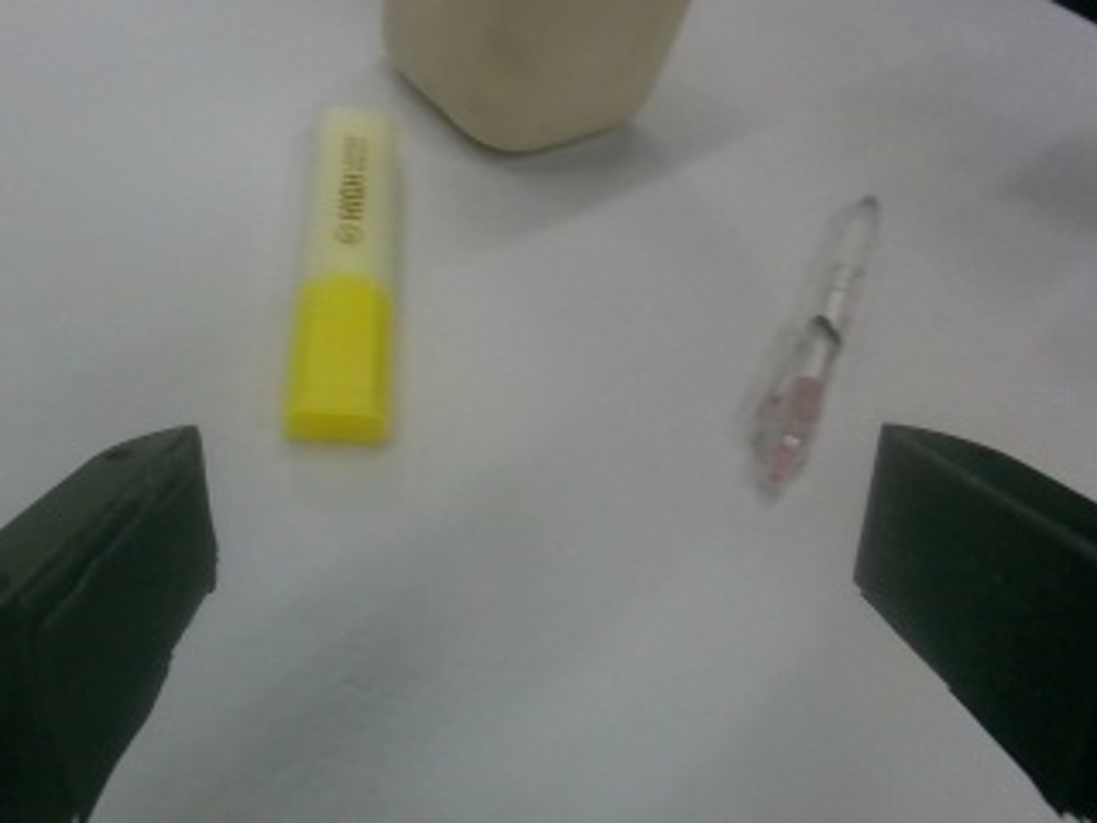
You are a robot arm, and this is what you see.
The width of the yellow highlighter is 0.022 m.
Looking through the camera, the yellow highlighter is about 0.168 m away.
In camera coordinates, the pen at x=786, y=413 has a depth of 0.196 m.
